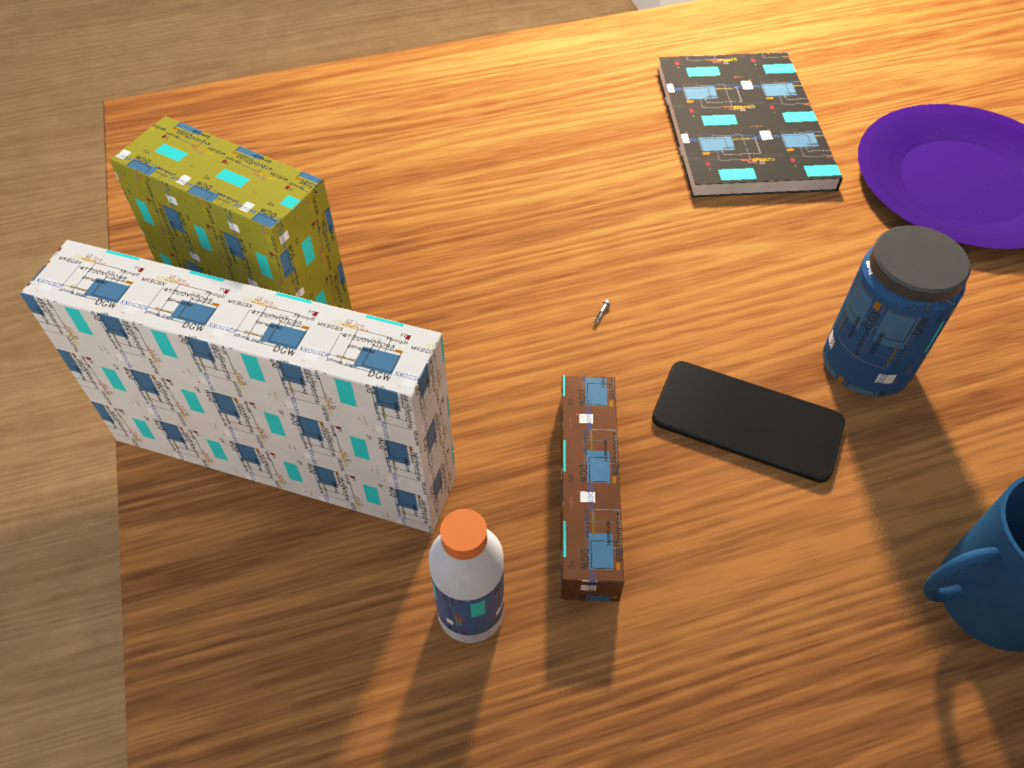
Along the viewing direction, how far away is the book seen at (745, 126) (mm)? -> 990 millimetres
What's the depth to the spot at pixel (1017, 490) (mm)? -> 624 millimetres
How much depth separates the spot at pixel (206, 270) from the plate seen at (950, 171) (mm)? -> 250 millimetres
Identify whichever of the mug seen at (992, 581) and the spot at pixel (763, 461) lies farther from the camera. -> the spot at pixel (763, 461)
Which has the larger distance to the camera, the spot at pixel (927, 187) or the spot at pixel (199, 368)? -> the spot at pixel (927, 187)
